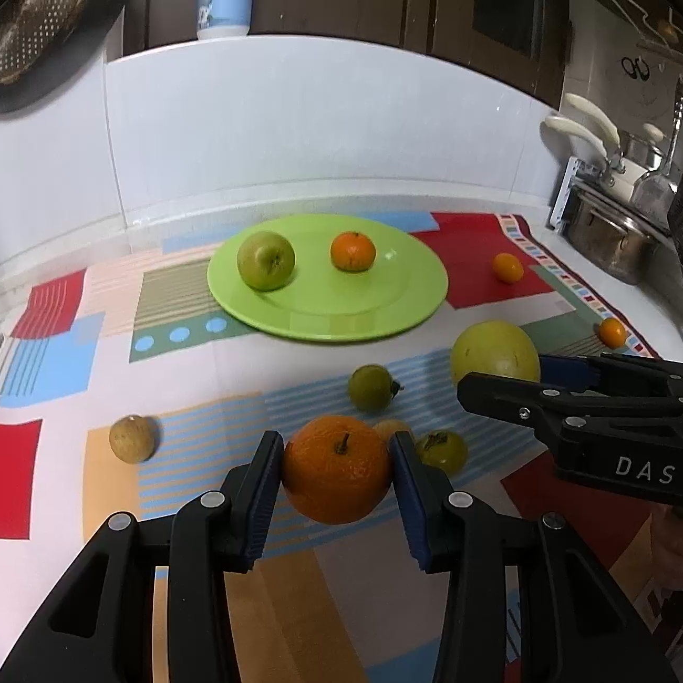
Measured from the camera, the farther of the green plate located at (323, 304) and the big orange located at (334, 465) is the green plate.
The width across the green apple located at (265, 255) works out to 5 centimetres.
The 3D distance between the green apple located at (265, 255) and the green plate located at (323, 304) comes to 6 centimetres.
